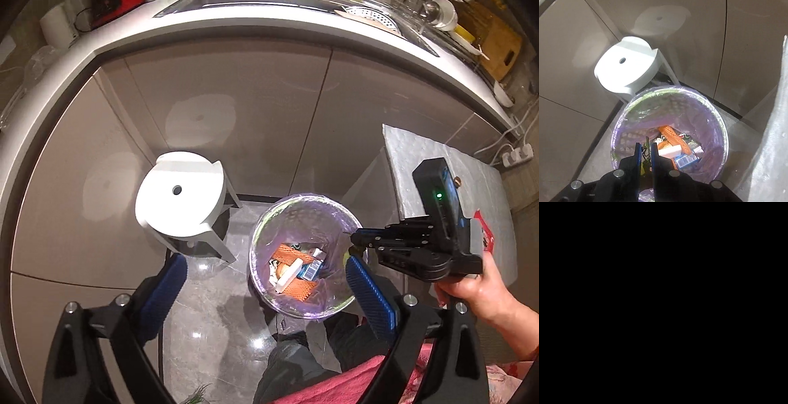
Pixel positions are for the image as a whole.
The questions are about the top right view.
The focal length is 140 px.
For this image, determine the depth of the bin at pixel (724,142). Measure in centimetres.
24.9 centimetres
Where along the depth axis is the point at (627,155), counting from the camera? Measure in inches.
13.1 inches
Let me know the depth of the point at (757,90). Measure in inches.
16.3 inches
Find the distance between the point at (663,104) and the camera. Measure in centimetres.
33.9 centimetres
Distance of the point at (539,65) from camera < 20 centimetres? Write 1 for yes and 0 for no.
0
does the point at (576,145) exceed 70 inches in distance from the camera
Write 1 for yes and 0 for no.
0
